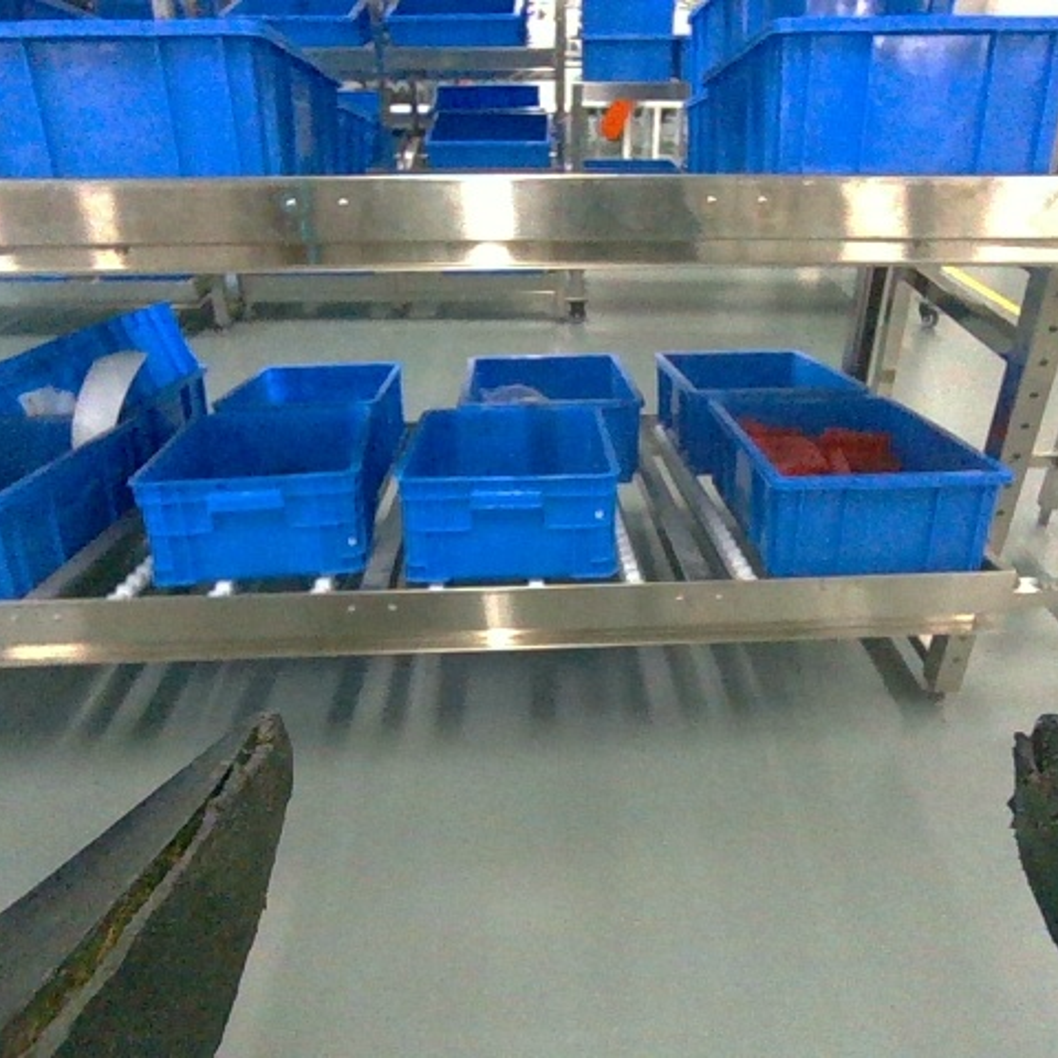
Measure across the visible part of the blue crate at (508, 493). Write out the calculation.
Real span ~ 30.2 cm
Edge pixels: (402, 496), (616, 490)
Span in pixels = sqrt((616 - 402)**2 + (496 - 490)**2) = 214 px
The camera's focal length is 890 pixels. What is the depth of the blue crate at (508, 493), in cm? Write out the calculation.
Depth = focal length * real span / span in pixels = 890 * 30.2 / 214 = 125.6 cm
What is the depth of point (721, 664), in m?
1.69
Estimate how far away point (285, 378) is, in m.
2.01
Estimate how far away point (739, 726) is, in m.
1.54
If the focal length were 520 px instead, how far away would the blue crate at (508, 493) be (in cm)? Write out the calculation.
Depth = focal length * real span / span in pixels = 520 * 30.2 / 214 = 73.4 cm
